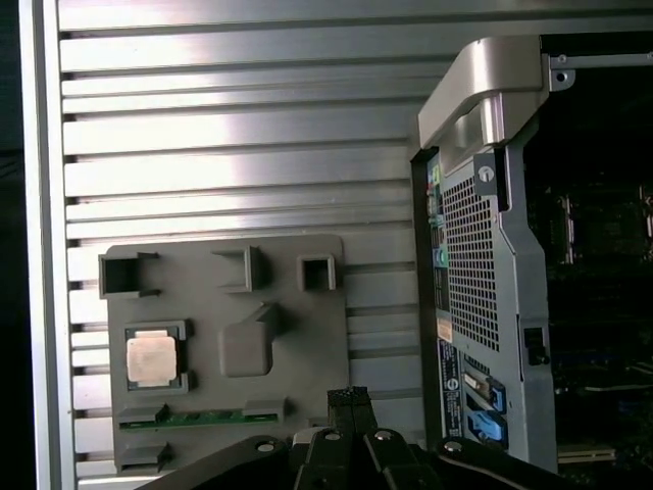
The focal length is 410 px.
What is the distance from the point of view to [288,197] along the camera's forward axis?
1.260 ft

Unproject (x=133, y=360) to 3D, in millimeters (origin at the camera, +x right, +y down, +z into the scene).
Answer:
(-168, 98, 354)

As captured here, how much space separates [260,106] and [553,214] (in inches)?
11.40

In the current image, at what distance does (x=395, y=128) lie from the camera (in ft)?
1.271

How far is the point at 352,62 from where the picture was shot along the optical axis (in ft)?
1.276

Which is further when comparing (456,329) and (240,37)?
(240,37)

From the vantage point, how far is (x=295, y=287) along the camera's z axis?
375mm

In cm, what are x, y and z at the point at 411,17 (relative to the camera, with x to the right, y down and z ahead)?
(8.5, -22.6, 39.2)

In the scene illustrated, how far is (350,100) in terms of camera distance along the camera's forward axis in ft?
1.272

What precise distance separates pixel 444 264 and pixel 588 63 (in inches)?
6.71

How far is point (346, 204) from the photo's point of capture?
1.262 ft

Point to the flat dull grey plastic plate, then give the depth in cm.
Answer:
(297,338), 37.4 cm

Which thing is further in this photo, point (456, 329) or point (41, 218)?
point (41, 218)

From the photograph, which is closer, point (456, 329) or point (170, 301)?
point (456, 329)

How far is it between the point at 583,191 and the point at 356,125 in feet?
0.710

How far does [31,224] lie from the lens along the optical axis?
0.378 meters

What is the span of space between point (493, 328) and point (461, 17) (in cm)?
31.2

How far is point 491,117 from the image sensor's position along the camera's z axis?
22.4 centimetres
